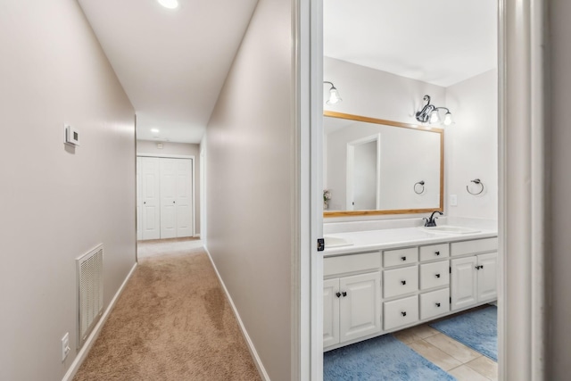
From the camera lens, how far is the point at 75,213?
1.67m

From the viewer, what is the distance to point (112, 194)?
2.53m

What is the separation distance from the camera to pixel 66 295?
1.52m

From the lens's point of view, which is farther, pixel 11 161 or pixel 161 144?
pixel 161 144

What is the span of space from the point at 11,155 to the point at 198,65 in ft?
6.27

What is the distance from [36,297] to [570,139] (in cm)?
189

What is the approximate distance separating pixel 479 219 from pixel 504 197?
279 cm

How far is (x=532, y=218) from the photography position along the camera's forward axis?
361 mm

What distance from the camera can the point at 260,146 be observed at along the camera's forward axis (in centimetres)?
163

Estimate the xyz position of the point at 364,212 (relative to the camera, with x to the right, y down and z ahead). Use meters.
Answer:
(0.77, 0.22, 2.46)

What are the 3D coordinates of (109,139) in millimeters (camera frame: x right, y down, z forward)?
(-1694, -489, 2410)

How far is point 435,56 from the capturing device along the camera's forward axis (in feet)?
7.70

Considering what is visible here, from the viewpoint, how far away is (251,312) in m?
1.83

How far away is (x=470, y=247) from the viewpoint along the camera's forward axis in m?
2.22

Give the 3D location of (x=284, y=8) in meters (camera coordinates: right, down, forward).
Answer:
(-0.01, -0.91, 1.25)

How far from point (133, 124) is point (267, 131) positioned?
10.2ft

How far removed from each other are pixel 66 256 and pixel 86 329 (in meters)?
0.63

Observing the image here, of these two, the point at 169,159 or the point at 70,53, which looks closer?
the point at 70,53

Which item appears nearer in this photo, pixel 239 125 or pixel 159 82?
pixel 239 125

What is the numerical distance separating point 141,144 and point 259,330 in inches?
224

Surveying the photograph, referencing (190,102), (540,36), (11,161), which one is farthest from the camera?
(190,102)

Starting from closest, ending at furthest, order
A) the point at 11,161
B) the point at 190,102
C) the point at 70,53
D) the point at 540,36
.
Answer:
the point at 540,36, the point at 11,161, the point at 70,53, the point at 190,102

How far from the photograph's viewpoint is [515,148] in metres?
0.39
